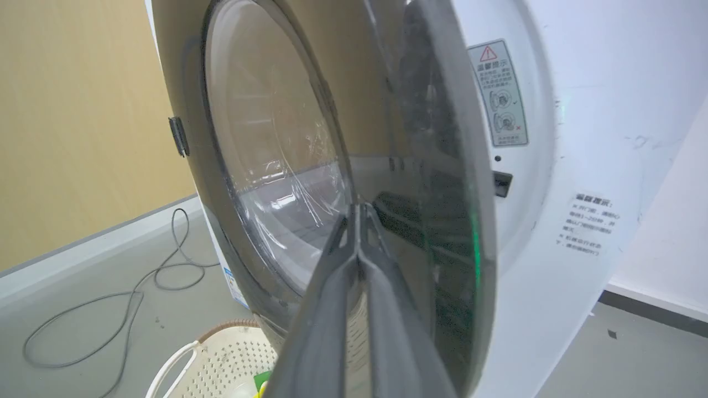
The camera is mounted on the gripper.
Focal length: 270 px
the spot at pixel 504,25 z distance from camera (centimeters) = 19
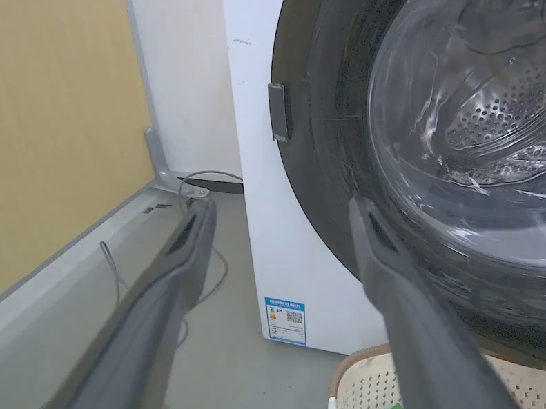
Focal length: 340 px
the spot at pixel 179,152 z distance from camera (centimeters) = 114
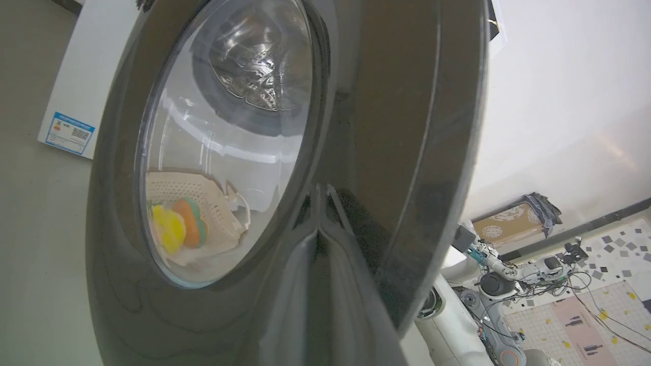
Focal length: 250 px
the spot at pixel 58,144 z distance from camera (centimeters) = 52
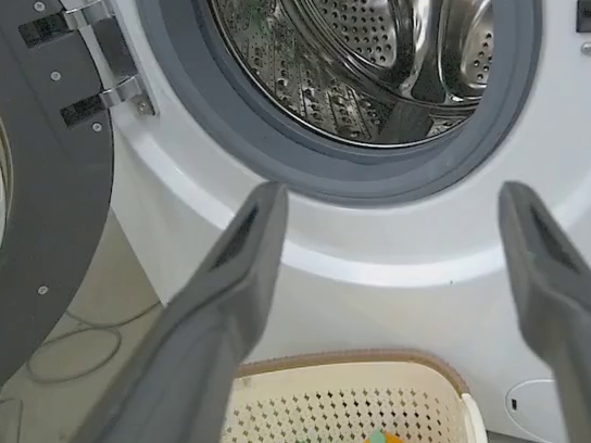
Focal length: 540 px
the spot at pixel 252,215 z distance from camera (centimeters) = 11
